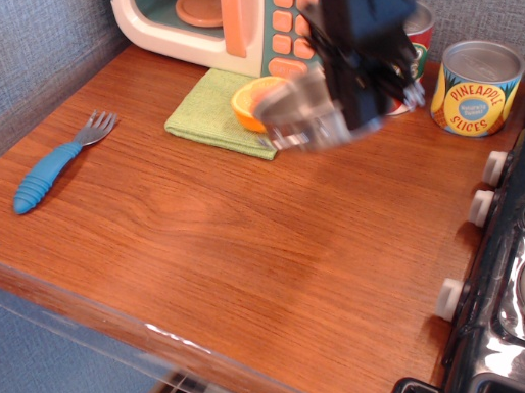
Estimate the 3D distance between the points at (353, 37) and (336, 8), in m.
0.018
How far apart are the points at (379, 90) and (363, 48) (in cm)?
2.8
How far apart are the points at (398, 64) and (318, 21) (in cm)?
7.1
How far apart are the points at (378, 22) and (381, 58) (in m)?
0.026
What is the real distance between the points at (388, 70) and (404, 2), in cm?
3.7
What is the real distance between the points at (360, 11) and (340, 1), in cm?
1.2
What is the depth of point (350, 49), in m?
0.342
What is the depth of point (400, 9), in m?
0.341
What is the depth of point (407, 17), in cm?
34.6
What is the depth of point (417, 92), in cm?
33.1
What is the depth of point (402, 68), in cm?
31.8
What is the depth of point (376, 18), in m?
0.336
